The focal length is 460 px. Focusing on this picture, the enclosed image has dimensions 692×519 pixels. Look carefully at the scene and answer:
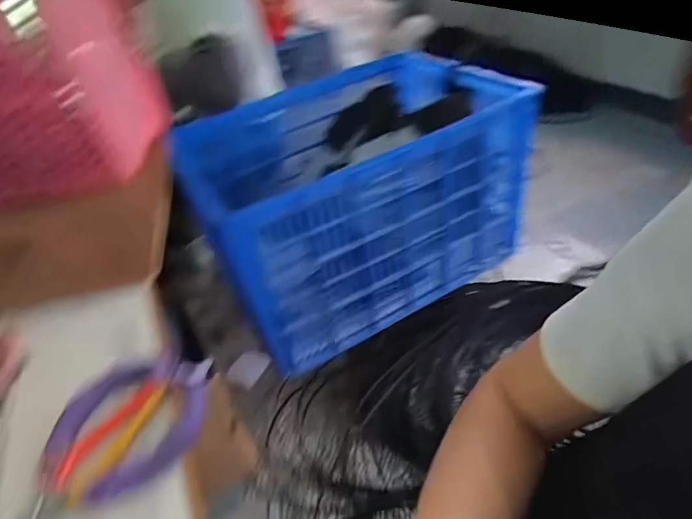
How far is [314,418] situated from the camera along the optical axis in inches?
45.07

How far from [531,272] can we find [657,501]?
1.489 meters

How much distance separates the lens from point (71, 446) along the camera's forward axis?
33.6cm

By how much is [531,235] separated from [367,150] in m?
0.889

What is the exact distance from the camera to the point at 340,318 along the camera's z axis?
3.025ft

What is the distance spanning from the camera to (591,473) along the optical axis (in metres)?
0.371

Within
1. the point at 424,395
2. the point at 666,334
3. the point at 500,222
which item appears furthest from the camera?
the point at 424,395

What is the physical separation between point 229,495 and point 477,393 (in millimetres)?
823

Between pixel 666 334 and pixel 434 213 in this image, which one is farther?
pixel 434 213

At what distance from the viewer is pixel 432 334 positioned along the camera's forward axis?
4.130 feet

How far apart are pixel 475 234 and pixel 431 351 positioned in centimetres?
39.2

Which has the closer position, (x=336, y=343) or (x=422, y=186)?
(x=422, y=186)

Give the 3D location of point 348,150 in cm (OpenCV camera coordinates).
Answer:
(0.7, -26.7, 113.0)

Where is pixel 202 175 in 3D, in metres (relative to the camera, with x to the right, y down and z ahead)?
(-0.325, -0.190, 1.046)

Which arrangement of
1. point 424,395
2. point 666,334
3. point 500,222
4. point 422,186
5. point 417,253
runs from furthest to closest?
1. point 424,395
2. point 500,222
3. point 417,253
4. point 422,186
5. point 666,334

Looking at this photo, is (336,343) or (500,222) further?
(500,222)

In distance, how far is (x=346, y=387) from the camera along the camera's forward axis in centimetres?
115.9

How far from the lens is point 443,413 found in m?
1.177

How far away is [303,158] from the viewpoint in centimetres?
122.1

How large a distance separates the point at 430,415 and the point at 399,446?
0.117 metres

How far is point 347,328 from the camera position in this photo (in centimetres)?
94.1

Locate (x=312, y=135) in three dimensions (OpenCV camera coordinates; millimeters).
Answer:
(-89, -328, 1219)

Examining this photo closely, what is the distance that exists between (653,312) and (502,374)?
0.137m
